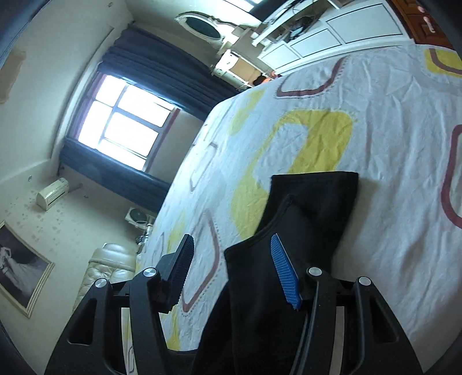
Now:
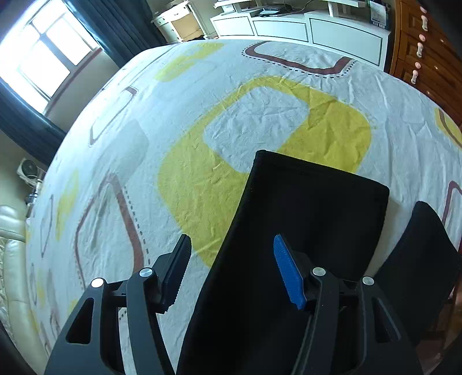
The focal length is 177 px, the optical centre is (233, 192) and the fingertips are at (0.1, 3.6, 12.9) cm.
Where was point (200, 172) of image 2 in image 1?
[250, 197]
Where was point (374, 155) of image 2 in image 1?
[352, 147]
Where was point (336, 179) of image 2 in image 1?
[315, 180]
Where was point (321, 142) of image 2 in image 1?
[314, 154]
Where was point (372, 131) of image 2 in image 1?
[353, 125]
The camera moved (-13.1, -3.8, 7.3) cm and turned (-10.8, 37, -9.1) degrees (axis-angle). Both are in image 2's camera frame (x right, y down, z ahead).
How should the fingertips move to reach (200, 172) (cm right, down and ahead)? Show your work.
In image 1: (250, 197)
Lens distortion: small
Corrected for the turn = (250, 197) rotated by (10.8, -37, 9.1) degrees = (126, 153)
Parallax in x = 126 - 200 = -74 px
Pixels from centre = 126 - 233 = -107 px
Depth = (focal length × move right - pixels from centre × move ahead) / parallax = (177 × (-13.1) - (-107) × 7.3) / (-74) = (-2318.7 - (-781.1)) / (-74) = -1537.6 / (-74) = 20.8 cm
Right of the camera = (x - centre x) × depth / focal length = (200 - 233) × 20.8 / 177 = -3.9 cm
Down from the camera = (y - centre y) × depth / focal length = (172 - 192) × 20.8 / 177 = -2.4 cm
From the fingertips = (right, down, depth) - fingertips = (-3.9, -2.4, 20.8) - (0.1, 3.6, 12.9) = (-4.0, -6.0, 7.9) cm
Would the fingertips close on that exact spot? no
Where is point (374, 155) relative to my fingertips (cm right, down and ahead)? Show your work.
In image 1: (352, 147)
Lens distortion: too large to triangulate
Depth ≈ 14.8 cm
Right of the camera ≈ 15.7 cm
Down from the camera ≈ -4.1 cm
From the fingertips = (right, down, depth) - fingertips = (15.7, -4.1, 14.8) - (0.1, 3.6, 12.9) = (15.6, -7.7, 1.9) cm
Would the fingertips close on that exact spot? no
